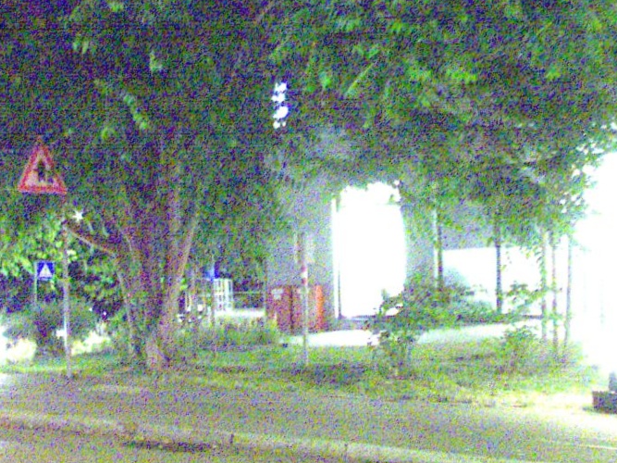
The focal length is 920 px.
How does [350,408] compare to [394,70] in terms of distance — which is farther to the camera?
[350,408]

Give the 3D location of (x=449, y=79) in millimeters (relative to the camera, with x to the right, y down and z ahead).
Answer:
(1226, -1351, 9201)

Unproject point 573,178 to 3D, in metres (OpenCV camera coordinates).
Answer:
(2.81, -0.55, 11.31)

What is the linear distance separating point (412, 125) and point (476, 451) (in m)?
6.25

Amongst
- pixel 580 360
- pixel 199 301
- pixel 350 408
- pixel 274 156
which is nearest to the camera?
pixel 350 408

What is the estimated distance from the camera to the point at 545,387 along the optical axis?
11173mm

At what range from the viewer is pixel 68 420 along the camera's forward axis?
9157mm

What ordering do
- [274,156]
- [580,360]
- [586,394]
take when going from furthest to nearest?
1. [580,360]
2. [274,156]
3. [586,394]

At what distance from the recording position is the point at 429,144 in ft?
41.8

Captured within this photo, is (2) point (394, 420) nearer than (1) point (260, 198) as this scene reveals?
Yes

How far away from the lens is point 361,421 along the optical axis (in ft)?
29.2

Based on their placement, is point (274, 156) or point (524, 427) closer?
point (524, 427)

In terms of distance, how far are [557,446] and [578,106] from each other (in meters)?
5.38

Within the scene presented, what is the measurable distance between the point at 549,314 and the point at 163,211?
509 cm

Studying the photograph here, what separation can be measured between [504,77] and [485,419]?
5.55 m

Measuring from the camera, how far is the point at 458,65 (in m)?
8.81

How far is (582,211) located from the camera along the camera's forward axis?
37.6 feet

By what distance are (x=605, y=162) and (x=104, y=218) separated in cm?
658

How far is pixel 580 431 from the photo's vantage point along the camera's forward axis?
27.6 feet

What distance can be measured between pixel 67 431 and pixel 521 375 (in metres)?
5.71

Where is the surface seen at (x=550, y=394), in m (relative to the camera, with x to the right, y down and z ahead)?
(2.53, 1.73, 10.83)

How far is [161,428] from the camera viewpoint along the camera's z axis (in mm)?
8596

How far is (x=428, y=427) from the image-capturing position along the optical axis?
8627mm
